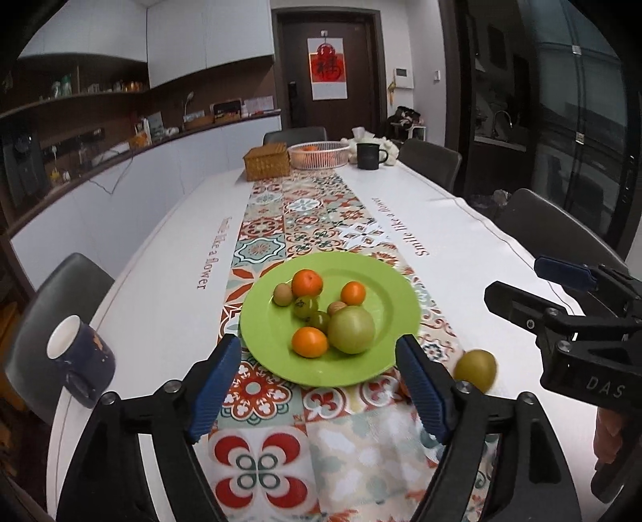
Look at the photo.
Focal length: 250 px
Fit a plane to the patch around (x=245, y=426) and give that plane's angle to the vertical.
90 deg.

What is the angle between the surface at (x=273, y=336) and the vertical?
68 deg.

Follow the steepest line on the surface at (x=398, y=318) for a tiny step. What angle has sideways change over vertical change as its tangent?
70 deg.

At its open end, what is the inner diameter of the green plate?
19.7 cm.

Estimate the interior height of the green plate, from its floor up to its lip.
1.6 cm.

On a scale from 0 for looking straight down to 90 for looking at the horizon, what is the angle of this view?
55 deg.

